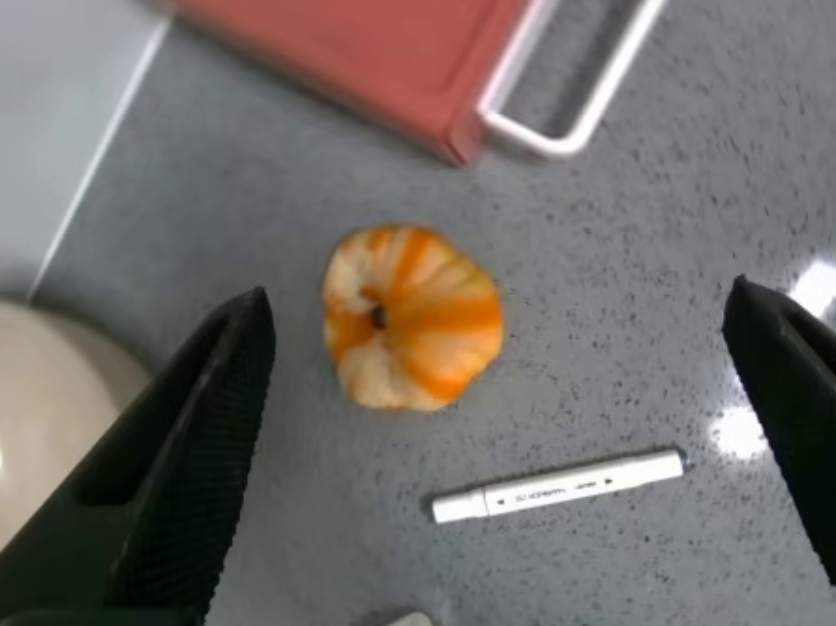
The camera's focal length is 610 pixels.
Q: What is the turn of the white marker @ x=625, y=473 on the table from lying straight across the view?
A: 15°.
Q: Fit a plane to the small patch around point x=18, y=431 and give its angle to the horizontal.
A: 29°.
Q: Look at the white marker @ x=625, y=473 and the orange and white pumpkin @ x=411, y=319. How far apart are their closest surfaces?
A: 54 mm.
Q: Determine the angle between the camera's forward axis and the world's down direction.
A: 13°.
